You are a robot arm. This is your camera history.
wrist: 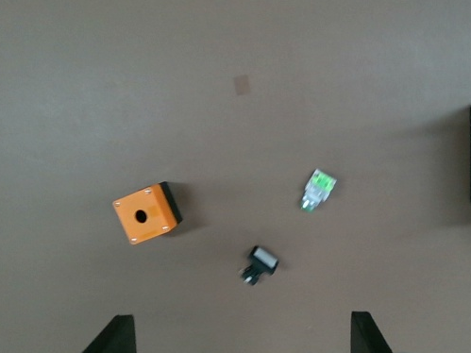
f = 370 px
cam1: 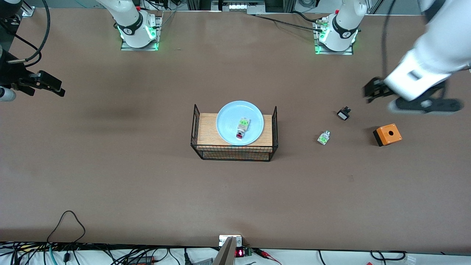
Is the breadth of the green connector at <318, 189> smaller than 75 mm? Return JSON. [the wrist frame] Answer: {"result": true}
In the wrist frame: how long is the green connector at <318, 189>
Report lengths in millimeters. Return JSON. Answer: {"result_mm": 67}
